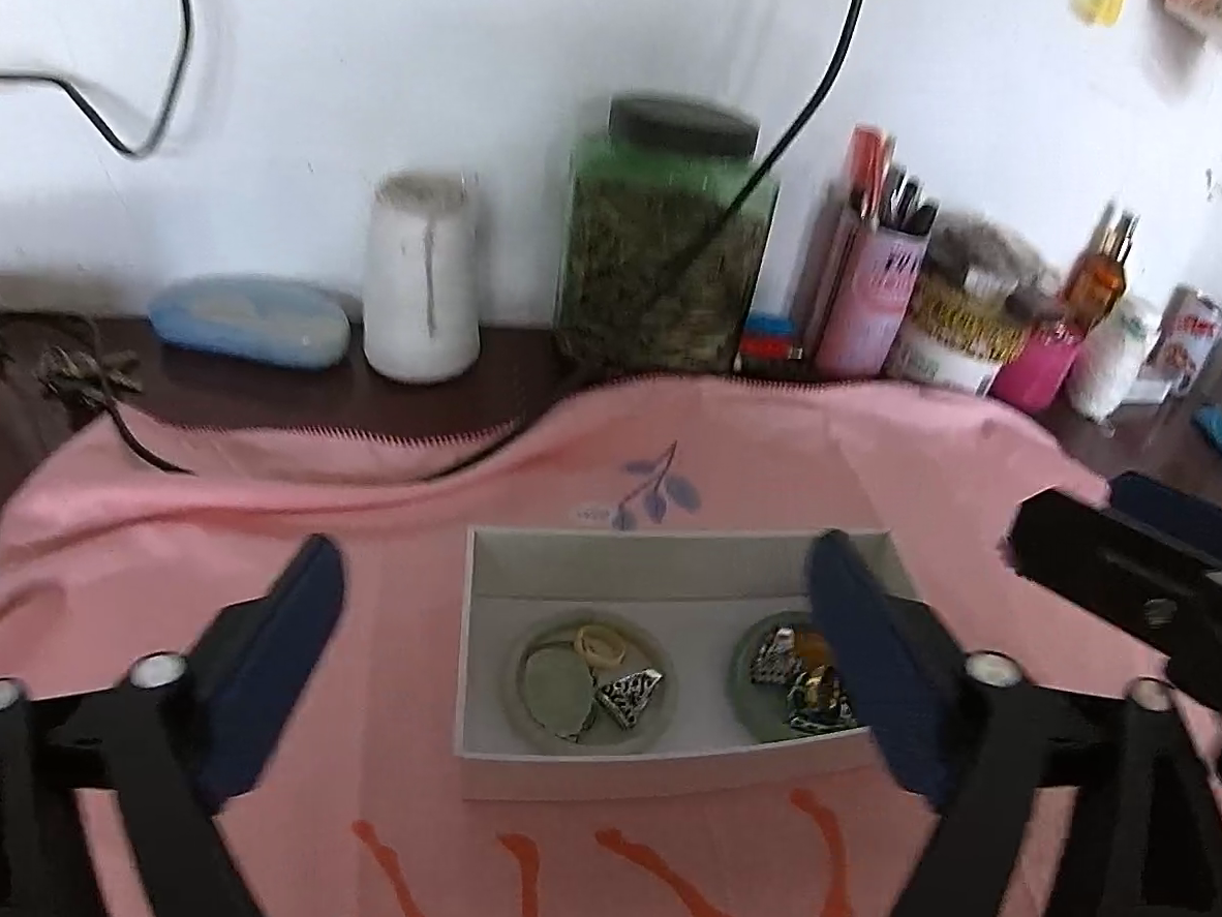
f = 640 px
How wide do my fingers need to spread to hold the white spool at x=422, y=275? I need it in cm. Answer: About 6.6 cm, judging by the image.
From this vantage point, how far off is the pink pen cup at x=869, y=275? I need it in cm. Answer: About 38.6 cm.
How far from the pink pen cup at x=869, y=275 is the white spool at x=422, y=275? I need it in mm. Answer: Roughly 282 mm.
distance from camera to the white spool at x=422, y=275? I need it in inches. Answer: The white spool at x=422, y=275 sits about 13.5 in away.
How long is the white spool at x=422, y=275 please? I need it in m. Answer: 0.128 m, roughly.
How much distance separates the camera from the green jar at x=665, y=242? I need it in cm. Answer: It's roughly 33.5 cm from the lens.
